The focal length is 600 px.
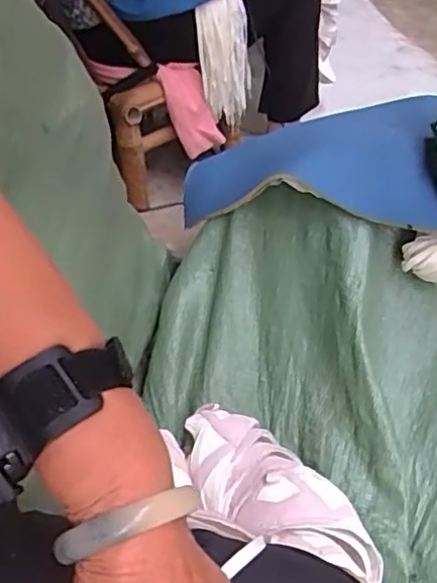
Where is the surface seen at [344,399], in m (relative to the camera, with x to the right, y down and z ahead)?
(0.165, 0.141, 0.763)

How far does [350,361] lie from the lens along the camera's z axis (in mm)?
754

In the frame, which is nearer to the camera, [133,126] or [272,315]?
[272,315]

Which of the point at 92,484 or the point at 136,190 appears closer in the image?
the point at 92,484

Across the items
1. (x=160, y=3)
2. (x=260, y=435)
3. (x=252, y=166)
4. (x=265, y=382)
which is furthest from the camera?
(x=160, y=3)

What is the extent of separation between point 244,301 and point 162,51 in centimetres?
52.9

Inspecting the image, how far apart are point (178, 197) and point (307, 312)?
1.899 feet

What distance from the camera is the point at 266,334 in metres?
0.867

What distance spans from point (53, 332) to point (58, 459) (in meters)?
0.055

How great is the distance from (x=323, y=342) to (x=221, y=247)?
215mm

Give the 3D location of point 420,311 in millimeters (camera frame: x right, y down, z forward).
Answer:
(281, 29, 811)

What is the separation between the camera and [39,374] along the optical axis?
269 mm

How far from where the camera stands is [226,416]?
2.473ft

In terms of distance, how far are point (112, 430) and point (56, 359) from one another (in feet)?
0.131

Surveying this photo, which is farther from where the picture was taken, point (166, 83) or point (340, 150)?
point (166, 83)

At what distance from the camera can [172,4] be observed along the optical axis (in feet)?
3.519

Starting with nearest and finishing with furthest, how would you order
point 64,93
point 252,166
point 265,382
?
point 64,93
point 265,382
point 252,166

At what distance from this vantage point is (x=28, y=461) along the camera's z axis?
27.6cm

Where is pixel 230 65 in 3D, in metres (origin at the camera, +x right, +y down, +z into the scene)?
(0.029, -0.431, 1.205)

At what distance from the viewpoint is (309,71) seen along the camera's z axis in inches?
53.04

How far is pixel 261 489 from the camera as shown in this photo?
642 millimetres

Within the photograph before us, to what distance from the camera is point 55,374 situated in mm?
270

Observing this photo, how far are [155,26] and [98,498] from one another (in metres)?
0.992
